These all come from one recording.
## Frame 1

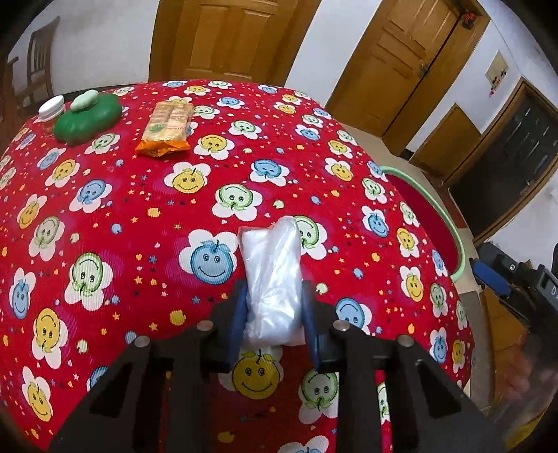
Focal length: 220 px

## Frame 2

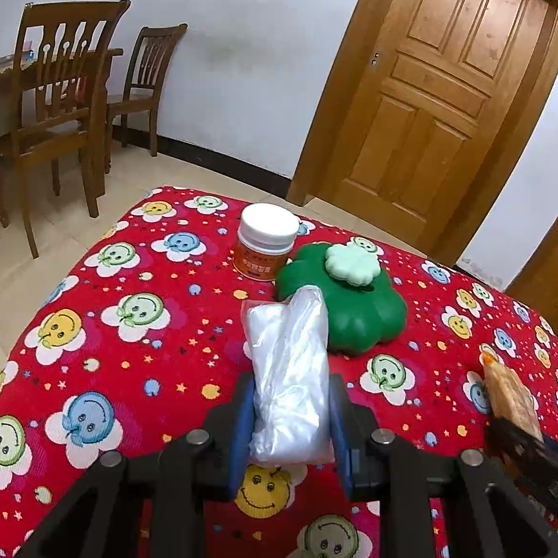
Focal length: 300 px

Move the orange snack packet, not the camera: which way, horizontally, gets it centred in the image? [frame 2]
left

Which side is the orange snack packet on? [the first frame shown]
left

